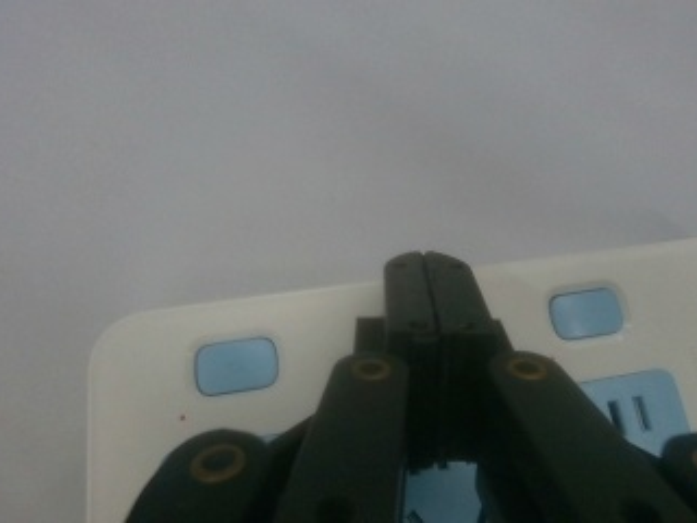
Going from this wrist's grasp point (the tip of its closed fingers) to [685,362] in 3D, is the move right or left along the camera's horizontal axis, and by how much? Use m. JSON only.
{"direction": "right", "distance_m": 0.065}

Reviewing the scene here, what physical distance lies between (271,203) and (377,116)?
0.048 meters

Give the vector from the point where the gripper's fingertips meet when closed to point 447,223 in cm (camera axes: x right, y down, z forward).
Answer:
(1.6, -1.9, 4.0)

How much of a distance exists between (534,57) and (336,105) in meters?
0.077

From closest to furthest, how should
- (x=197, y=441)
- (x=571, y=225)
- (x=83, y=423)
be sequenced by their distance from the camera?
(x=197, y=441) → (x=83, y=423) → (x=571, y=225)

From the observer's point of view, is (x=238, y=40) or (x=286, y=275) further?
(x=238, y=40)

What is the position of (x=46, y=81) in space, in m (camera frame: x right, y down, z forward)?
(-0.099, -0.059, 0.162)

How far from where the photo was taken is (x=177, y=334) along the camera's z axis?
0.110 m

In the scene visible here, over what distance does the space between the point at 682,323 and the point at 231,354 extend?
11.0 cm

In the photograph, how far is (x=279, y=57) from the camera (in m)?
0.167

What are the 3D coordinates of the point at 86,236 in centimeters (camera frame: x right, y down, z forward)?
(-7.8, -0.8, 14.7)

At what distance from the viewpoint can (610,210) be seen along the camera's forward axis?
154mm

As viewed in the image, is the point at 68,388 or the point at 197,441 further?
the point at 68,388

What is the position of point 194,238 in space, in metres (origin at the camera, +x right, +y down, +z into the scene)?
(-0.047, -0.007, 0.148)

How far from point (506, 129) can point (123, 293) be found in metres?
0.134

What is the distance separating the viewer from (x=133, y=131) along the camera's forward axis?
157 mm

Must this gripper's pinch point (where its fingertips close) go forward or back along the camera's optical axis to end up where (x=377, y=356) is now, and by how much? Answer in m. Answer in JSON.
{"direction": "back", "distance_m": 0.037}

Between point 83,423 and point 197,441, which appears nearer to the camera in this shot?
point 197,441

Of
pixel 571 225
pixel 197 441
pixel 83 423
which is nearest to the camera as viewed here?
pixel 197 441

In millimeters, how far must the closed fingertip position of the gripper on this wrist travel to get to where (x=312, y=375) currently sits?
31

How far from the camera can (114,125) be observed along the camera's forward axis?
15.8 centimetres

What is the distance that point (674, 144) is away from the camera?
6.38 inches

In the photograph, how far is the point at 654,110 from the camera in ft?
0.544

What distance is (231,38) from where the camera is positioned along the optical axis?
16.9cm

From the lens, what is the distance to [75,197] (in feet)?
0.494
